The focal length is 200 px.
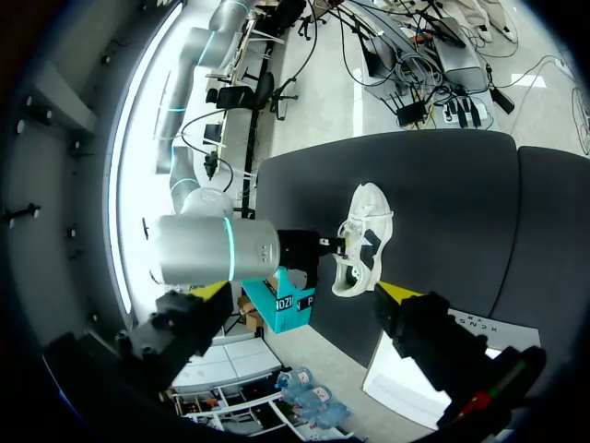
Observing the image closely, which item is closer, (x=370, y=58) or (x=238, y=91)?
(x=370, y=58)

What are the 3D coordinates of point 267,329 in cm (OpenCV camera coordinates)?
(-55.2, 195.2, 294.7)

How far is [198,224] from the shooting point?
23.0cm

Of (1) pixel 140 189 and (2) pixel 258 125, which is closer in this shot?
(1) pixel 140 189

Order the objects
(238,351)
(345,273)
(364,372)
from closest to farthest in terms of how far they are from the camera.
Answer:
(345,273), (364,372), (238,351)

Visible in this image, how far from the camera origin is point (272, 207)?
98.5 centimetres

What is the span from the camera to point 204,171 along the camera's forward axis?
2.918m

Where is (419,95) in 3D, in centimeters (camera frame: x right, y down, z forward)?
(71.0, -71.5, 81.4)

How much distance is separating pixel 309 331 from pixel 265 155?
2608mm

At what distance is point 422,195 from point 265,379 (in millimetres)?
3222

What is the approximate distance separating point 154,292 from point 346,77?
170.19 inches

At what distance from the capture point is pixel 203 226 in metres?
0.232

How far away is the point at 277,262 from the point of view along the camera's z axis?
0.283 meters

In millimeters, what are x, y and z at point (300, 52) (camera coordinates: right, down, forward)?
(8, -2453, 2123)

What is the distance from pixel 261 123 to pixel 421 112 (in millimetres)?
2882

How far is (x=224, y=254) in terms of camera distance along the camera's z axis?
236mm

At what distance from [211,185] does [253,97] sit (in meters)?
1.606

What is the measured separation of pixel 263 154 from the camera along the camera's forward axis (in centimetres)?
304.9

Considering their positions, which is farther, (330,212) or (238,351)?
(238,351)

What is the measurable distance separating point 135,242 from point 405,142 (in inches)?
146.39

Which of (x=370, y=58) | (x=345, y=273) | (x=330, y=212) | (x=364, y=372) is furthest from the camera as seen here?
(x=364, y=372)

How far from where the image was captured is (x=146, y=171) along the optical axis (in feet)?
7.863

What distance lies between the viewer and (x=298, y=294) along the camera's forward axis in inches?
25.46
